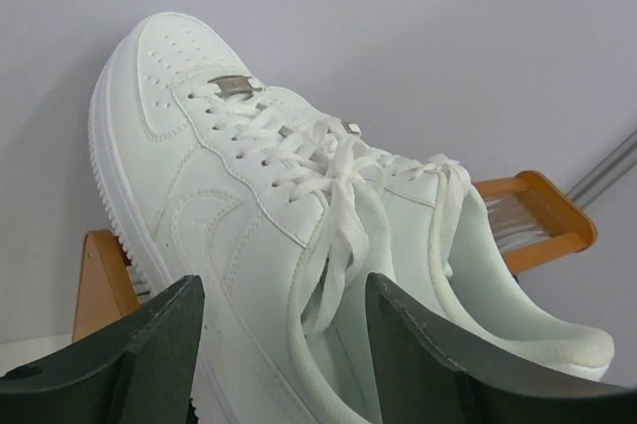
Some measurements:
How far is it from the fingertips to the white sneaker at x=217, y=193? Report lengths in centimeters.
7.1
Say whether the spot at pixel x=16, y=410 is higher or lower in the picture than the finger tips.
lower
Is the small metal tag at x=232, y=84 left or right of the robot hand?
left
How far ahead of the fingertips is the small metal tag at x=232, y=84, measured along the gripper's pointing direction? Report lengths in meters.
0.133
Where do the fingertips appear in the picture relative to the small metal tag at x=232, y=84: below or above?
below
